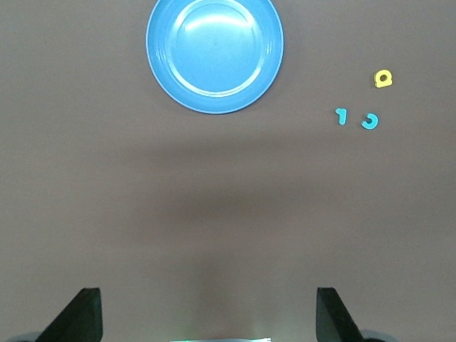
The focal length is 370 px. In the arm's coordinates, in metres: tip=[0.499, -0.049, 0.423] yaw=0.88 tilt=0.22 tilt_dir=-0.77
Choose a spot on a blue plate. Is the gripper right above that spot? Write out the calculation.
Blue plate: at (214, 40)
Where the gripper would land: (231, 114)
Gap right in the image ≈ -0.022 m
Gap up in the image ≈ 0.111 m
Image right, in the arm's axes = (cos(yaw), sin(yaw)) = (cos(0.88), sin(0.88)) = (0.637, 0.771)
Image up, in the arm's axes = (-sin(yaw), cos(yaw)) = (-0.771, 0.637)
Move = gap right * image right + gap up * image up = -0.022 * (0.637, 0.771) + 0.111 * (-0.771, 0.637) = (-0.100, 0.054) m
Goal = tip + move = (0.499, -0.049) + (-0.100, 0.054) = (0.399, 0.005) m
Distance to move = sqrt((-0.100)^2 + 0.054^2) = 0.114 m
Lined up (within 0.02 m)? 0.114 >= 0.02, so no
